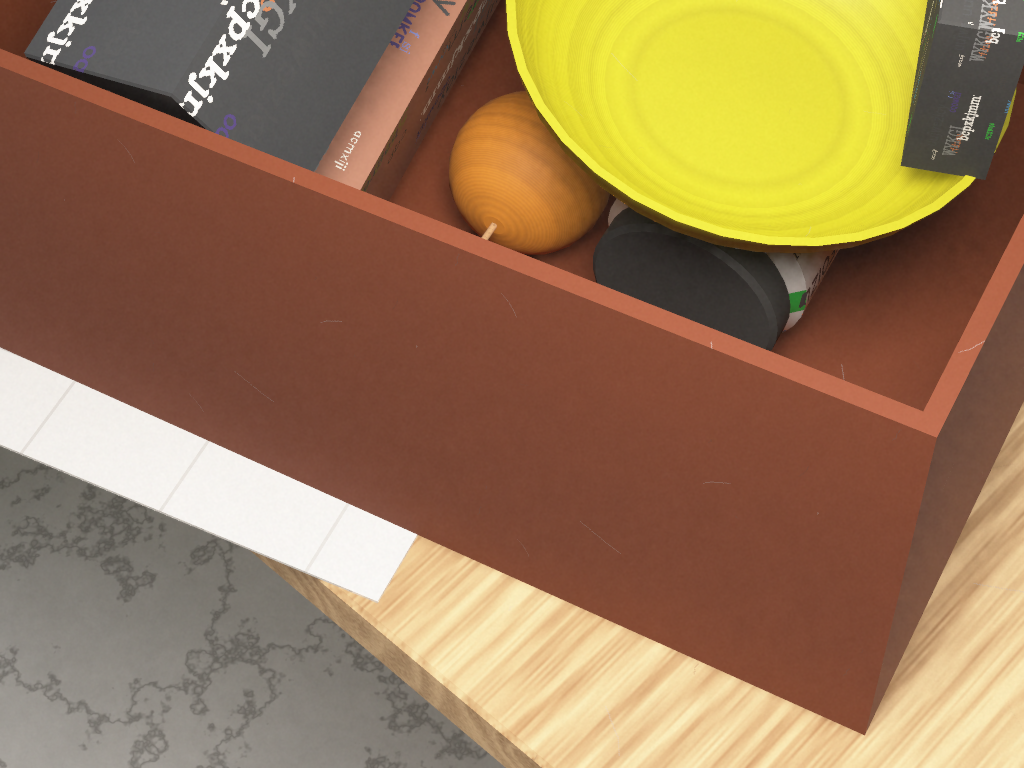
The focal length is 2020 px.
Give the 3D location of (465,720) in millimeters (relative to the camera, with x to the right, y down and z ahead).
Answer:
(-16, 113, 676)

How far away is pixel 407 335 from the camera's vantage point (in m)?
0.602

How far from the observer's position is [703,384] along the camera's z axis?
0.545 meters

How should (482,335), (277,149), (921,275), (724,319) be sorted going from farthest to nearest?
(921,275)
(724,319)
(277,149)
(482,335)

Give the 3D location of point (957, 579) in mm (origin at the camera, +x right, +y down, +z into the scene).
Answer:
(151, 66, 684)

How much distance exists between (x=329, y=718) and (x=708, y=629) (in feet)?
2.534

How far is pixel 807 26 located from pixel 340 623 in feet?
0.880

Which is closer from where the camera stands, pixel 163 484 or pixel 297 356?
pixel 297 356

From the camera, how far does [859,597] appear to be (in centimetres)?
58.8

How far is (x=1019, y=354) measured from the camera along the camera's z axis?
637mm

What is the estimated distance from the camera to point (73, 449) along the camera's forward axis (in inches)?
28.58

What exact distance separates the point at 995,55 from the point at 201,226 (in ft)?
0.792

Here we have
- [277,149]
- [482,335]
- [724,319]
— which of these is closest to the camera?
[482,335]

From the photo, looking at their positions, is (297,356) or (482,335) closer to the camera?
(482,335)

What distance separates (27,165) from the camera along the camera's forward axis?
63.9 cm

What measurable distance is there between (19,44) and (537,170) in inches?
8.38

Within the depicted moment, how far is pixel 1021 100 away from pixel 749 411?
0.320m

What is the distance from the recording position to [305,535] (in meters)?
0.701

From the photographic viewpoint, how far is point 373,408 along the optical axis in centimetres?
64.7

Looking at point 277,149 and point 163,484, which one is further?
point 163,484

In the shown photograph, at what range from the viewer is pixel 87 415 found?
735 millimetres

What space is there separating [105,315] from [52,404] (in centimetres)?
6.3

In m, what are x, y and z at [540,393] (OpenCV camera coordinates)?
(0.008, 0.003, 0.590)
